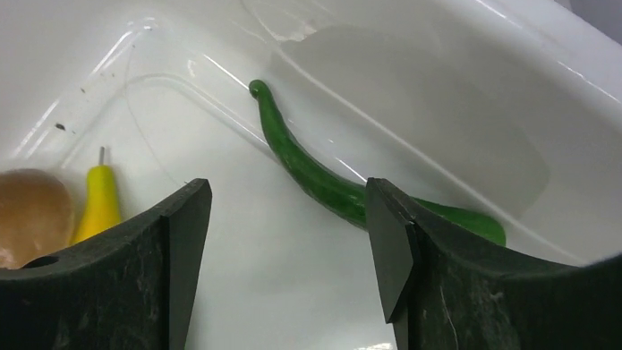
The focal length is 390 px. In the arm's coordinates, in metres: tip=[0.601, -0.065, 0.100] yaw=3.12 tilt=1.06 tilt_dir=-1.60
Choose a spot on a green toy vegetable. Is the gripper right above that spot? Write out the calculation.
Green toy vegetable: pixel (336, 192)
Going straight down, the gripper lands at: (292, 193)
Offset right in the image ~ 0.022 m
Offset up in the image ~ -0.001 m
Image right, in the arm's axes = (cos(yaw), sin(yaw)) = (cos(3.12), sin(3.12)) = (-1.000, 0.022)
Image up, in the arm's axes = (-sin(yaw), cos(yaw)) = (-0.022, -1.000)
Move = offset right * image right + offset up * image up = 0.022 * (-1.000, 0.022) + (-0.001) * (-0.022, -1.000) = (-0.022, 0.001) m
Goal = tip + move = (0.601, -0.065) + (-0.022, 0.001) = (0.579, -0.064) m
Length of the move = sqrt((-0.022)**2 + 0.001**2) = 0.022 m
Lined up (within 0.02 m)? 0.022 >= 0.02, so no
